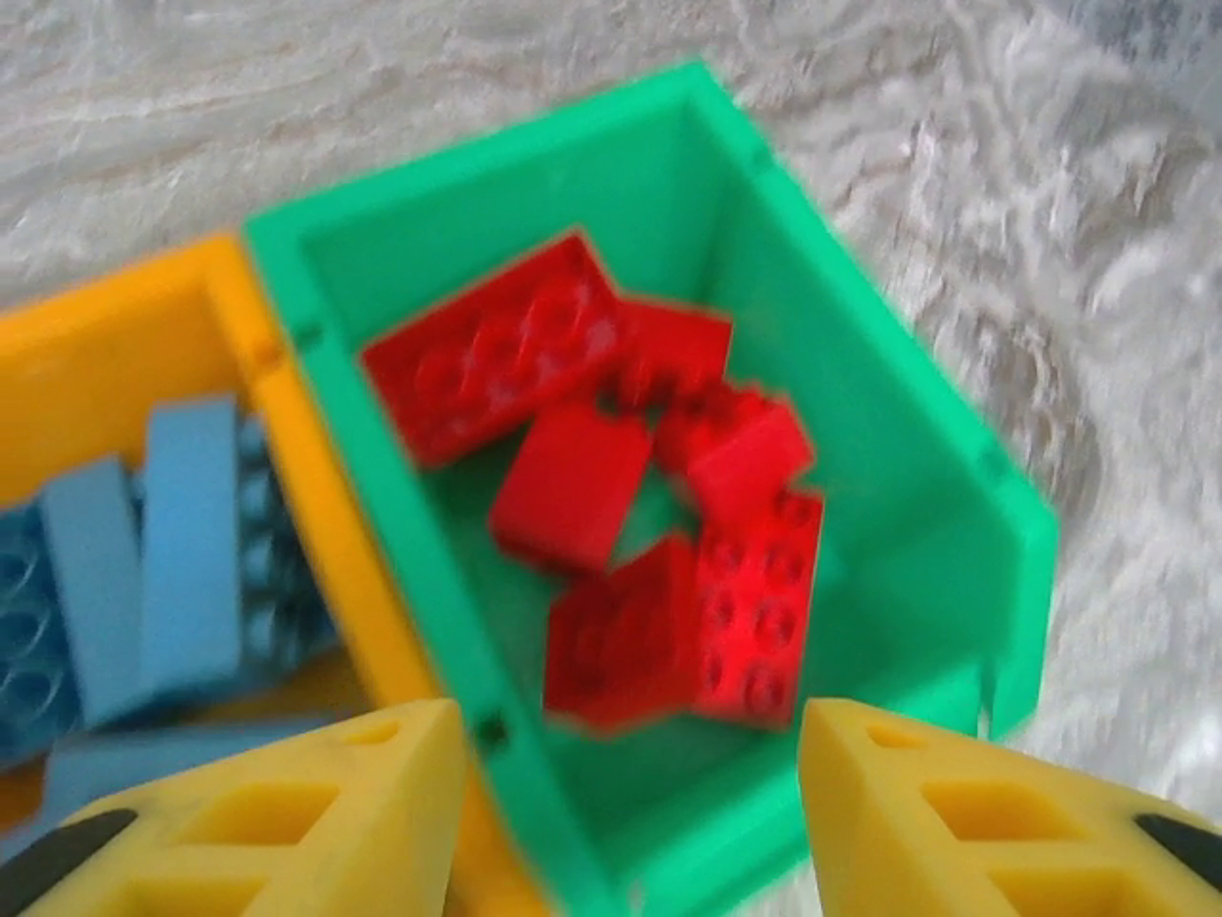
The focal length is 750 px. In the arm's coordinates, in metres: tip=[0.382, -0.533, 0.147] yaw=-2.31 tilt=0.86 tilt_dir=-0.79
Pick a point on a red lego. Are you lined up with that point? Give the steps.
Red lego: pixel (537, 333)
Spot straight below the gripper: (602, 763)
Error right in the picture ≈ -0.019 m
Error up in the picture ≈ 0.100 m
Picture right, in the arm's axes = (cos(yaw), sin(yaw)) = (cos(-2.31), sin(-2.31)) = (-0.674, -0.739)
Picture up, in the arm's axes = (-sin(yaw), cos(yaw)) = (0.739, -0.674)
Move = error right * picture right + error up * picture up = -0.019 * (-0.674, -0.739) + 0.100 * (0.739, -0.674) = (0.087, -0.053) m
New position = tip + move = (0.382, -0.533) + (0.087, -0.053) = (0.469, -0.586) m
Distance to move = sqrt(0.087^2 + (-0.053)^2) = 0.102 m
Lined up (within 0.02 m)? 0.102 >= 0.02, so no
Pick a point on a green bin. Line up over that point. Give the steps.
Green bin: pixel (676, 816)
Spot straight below the gripper: (602, 763)
Error right in the picture ≈ 0.016 m
Error up in the picture ≈ -0.011 m
Picture right, in the arm's axes = (cos(yaw), sin(yaw)) = (cos(-2.31), sin(-2.31)) = (-0.674, -0.739)
Picture up, in the arm's axes = (-sin(yaw), cos(yaw)) = (0.739, -0.674)
Move = error right * picture right + error up * picture up = 0.016 * (-0.674, -0.739) + (-0.011) * (0.739, -0.674) = (-0.019, -0.004) m
New position = tip + move = (0.382, -0.533) + (-0.019, -0.004) = (0.363, -0.537) m
Distance to move = sqrt((-0.019)^2 + (-0.004)^2) = 0.019 m
Lined up already (within 0.02 m)? 0.019 < 0.02, so yes
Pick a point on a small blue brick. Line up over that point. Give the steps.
Small blue brick: pixel (86, 501)
Spot straight below the gripper: (602, 763)
Error right in the picture ≈ -0.130 m
Error up in the picture ≈ 0.058 m
Picture right, in the arm's axes = (cos(yaw), sin(yaw)) = (cos(-2.31), sin(-2.31)) = (-0.674, -0.739)
Picture up, in the arm's axes = (-sin(yaw), cos(yaw)) = (0.739, -0.674)
Move = error right * picture right + error up * picture up = -0.130 * (-0.674, -0.739) + 0.058 * (0.739, -0.674) = (0.130, 0.057) m
New position = tip + move = (0.382, -0.533) + (0.130, 0.057) = (0.512, -0.476) m
Distance to move = sqrt(0.130^2 + 0.057^2) = 0.142 m
Lined up already (within 0.02 m)? 0.142 >= 0.02, so no
